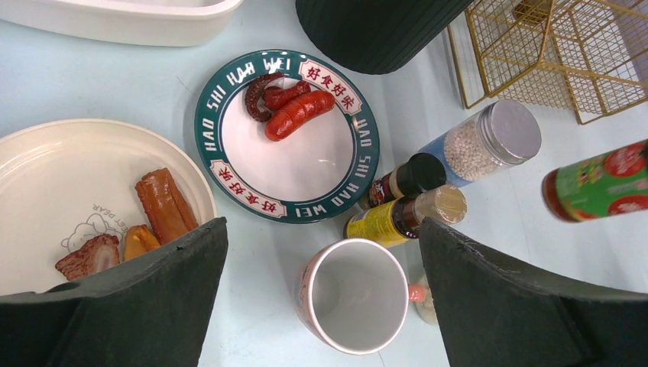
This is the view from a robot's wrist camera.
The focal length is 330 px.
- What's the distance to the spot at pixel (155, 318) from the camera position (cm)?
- 8.6 centimetres
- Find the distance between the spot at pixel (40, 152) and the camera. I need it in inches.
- 10.8 inches
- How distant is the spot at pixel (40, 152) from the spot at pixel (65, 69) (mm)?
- 93 millimetres
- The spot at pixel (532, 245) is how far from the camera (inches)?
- 17.6 inches
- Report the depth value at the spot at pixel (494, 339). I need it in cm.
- 8.4 centimetres
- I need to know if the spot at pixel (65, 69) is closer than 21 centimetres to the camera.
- No
